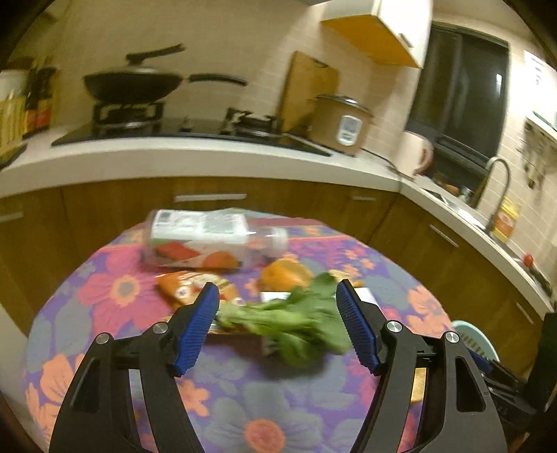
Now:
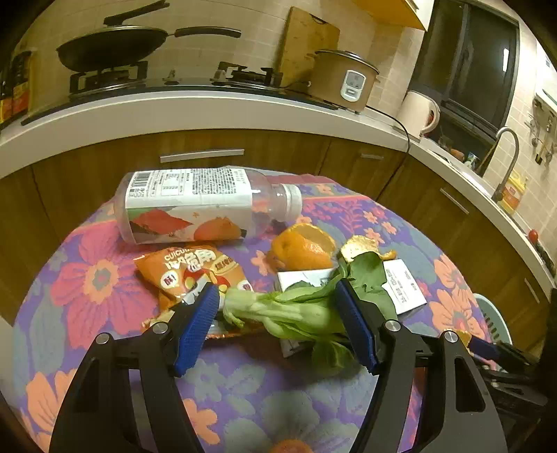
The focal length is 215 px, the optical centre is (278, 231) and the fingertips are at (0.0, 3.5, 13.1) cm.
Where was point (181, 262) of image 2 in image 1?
[192, 281]
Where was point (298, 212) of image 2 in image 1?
[284, 250]
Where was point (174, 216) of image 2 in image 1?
[188, 248]
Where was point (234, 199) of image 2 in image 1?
[233, 238]
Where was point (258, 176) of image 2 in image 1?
[255, 219]
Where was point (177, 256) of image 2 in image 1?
[189, 277]
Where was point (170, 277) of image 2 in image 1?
[183, 291]
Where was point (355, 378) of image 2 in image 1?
[321, 377]
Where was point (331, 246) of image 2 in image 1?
[308, 276]
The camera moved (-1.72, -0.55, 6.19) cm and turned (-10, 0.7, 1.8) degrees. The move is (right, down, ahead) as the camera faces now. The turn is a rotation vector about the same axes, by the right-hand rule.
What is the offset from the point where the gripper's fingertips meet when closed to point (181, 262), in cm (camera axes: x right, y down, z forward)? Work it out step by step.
In image 1: (192, 281)
Lens distortion: too large to triangulate
Estimated depth ≈ 15.7 cm
Right of the camera ≈ -7.8 cm
Down from the camera ≈ 2.5 cm
Offset = (right, down, depth) − fingertips = (-7.8, 2.5, 15.7) − (0.0, 3.5, 13.1) = (-7.8, -1.0, 2.6) cm
Between the fingers? no
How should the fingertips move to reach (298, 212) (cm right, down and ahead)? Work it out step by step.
In image 1: (284, 250)
Lens distortion: small
Without the rotation = (284, 250) rotated by (10, -0.7, -1.8) degrees = (281, 212)
Shift in x = 281 − 298 = -17 px
Pixels from centre = 281 − 278 = 3 px
Depth = (focal length × move right − pixels from centre × move ahead) / shift = (215 × (-1.72) − 3 × 6.19) / (-17) = (-369.8 − 18.57) / (-17) = -388.37 / (-17) = 22.8 cm
Right of the camera = (x − centre x) × depth / focal length = (298 − 278) × 22.8 / 215 = 2.1 cm
Down from the camera = (y − centre y) × depth / focal length = (212 − 231) × 22.8 / 215 = -2.0 cm
Offset = (right, down, depth) − fingertips = (2.1, -2.0, 22.8) − (0.0, 3.5, 13.1) = (2.1, -5.5, 9.7) cm
Between the fingers? no
